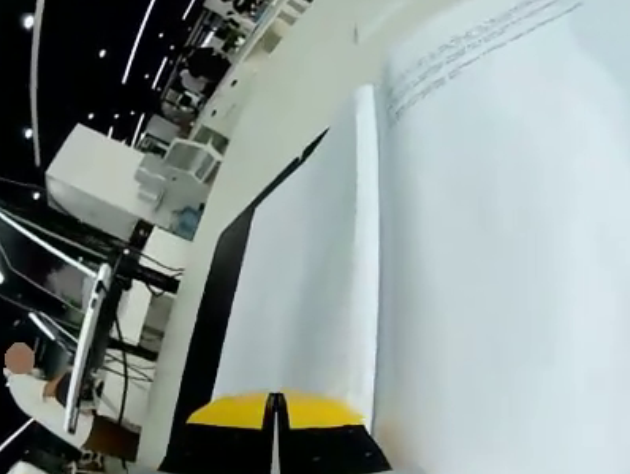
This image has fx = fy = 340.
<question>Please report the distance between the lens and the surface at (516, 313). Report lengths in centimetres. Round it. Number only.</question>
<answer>8</answer>
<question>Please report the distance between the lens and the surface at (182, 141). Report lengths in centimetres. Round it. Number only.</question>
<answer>288</answer>
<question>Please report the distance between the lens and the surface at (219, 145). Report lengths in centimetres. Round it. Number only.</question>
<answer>303</answer>
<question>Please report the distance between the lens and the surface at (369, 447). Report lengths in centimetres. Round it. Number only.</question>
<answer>7</answer>
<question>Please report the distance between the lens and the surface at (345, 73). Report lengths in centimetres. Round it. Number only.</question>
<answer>30</answer>
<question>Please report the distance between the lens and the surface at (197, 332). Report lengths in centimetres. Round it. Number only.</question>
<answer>35</answer>
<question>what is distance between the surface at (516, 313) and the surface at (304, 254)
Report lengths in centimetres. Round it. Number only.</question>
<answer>14</answer>
